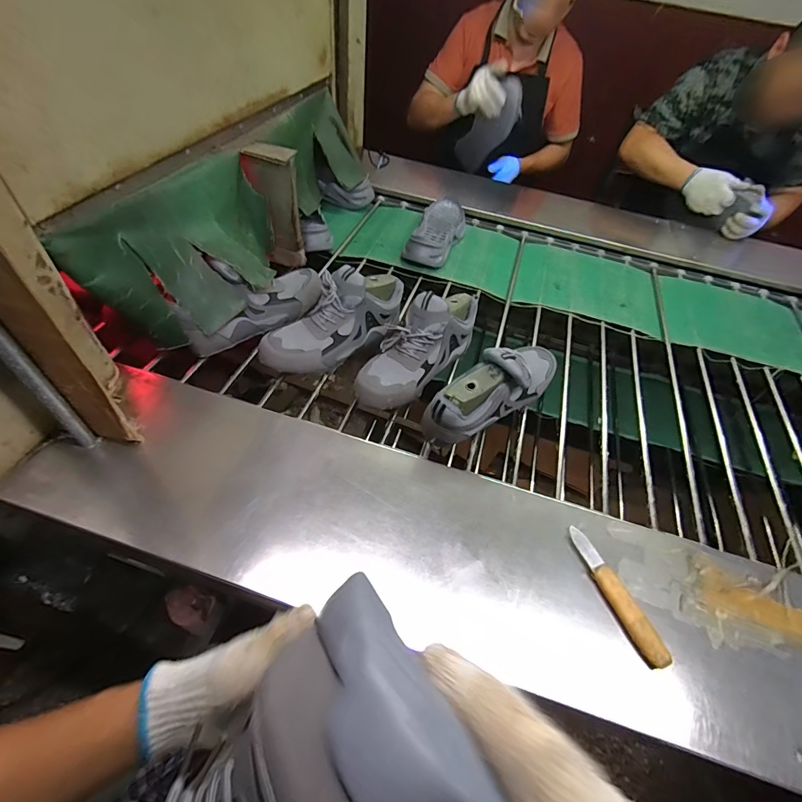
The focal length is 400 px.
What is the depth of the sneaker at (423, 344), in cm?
67.3
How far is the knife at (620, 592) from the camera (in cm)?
48.2
